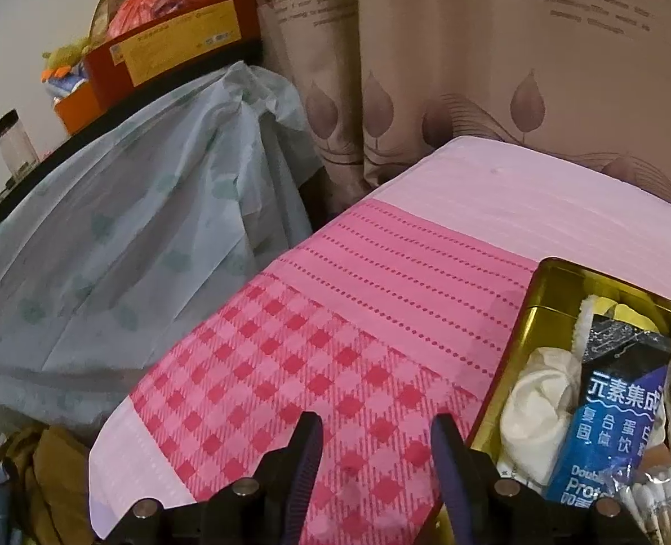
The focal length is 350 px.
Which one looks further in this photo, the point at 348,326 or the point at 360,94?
the point at 360,94

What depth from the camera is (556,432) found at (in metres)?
0.12

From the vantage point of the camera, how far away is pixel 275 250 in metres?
0.77

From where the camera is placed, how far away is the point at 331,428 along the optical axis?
0.619 feet

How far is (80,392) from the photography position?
21.32 inches

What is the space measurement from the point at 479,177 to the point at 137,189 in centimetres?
55.5

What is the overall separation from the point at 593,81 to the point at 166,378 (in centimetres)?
52.5

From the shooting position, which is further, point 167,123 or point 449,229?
point 167,123

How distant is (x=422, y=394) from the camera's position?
0.19m

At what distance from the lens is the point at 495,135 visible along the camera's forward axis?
0.44 meters

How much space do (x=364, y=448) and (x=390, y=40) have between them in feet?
1.40

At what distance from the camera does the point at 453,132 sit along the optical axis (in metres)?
0.49

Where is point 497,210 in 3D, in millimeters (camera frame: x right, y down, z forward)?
(156, -66, 310)

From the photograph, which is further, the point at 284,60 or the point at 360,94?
the point at 284,60

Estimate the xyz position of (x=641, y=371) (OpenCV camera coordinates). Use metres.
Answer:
(0.142, 0.040, 0.108)

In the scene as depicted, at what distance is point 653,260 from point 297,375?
0.33 meters

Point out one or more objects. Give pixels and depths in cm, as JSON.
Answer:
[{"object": "blue sachet", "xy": [613, 429], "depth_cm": 10.1}, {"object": "gold tin", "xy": [544, 289], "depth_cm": 19.6}, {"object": "cream cloth", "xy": [540, 406], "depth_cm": 13.1}]

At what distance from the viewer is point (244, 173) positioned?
0.63 metres
